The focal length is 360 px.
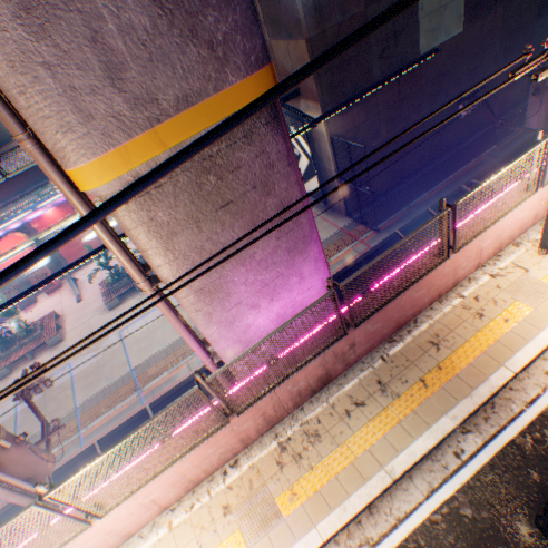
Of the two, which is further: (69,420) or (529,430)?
(69,420)

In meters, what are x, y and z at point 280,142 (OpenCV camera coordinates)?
(0.10, -2.14, 5.86)

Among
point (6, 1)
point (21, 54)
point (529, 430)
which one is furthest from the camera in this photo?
point (529, 430)

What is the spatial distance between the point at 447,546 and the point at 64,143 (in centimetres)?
736

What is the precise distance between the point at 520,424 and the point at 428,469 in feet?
5.43

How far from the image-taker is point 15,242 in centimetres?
2338

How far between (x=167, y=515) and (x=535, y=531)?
18.5 ft

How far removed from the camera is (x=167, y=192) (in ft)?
17.4

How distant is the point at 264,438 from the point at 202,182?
15.4ft

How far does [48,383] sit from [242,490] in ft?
23.2

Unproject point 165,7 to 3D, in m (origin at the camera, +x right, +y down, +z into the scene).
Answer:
(-1.26, -3.09, 4.25)

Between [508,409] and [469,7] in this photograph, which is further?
[469,7]

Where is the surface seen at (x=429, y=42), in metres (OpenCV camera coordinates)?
(7.71, -11.43, 17.92)

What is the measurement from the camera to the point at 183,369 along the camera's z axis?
649 inches

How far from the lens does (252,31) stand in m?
4.86

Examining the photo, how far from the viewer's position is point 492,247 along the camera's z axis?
25.0ft

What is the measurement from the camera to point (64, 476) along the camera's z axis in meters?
15.2

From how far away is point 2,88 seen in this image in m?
4.04

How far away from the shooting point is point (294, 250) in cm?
707

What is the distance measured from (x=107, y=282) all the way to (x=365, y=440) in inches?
778

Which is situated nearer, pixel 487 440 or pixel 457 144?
pixel 487 440

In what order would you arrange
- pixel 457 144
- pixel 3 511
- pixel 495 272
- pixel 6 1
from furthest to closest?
pixel 457 144
pixel 3 511
pixel 495 272
pixel 6 1

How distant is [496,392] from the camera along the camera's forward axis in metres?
5.98
